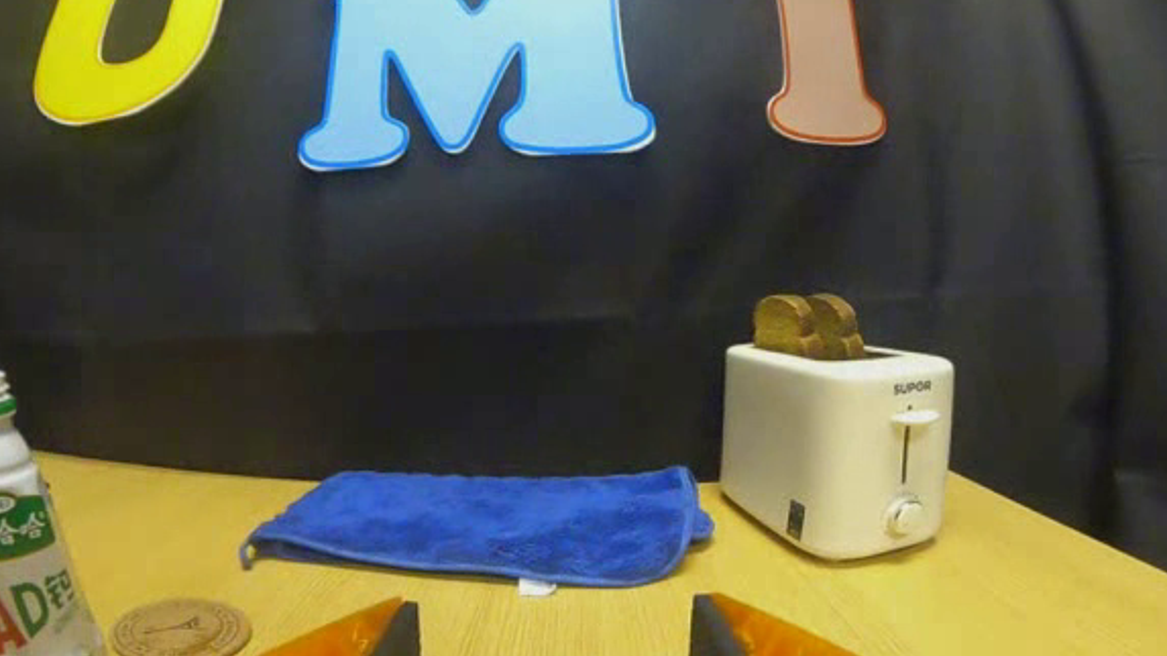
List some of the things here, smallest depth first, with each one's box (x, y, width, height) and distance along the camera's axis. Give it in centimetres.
1. white toaster: [721, 344, 232, 216], 41.6 cm
2. blue towel: [240, 467, 473, 120], 46.5 cm

